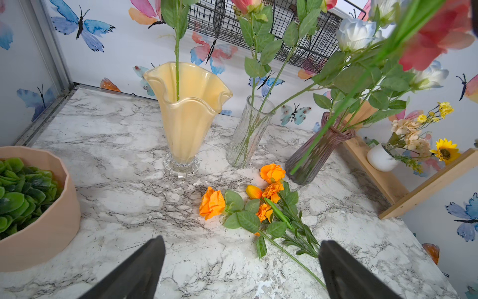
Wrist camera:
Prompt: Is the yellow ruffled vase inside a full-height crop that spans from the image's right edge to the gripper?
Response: No

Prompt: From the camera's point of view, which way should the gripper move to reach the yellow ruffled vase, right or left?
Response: Left

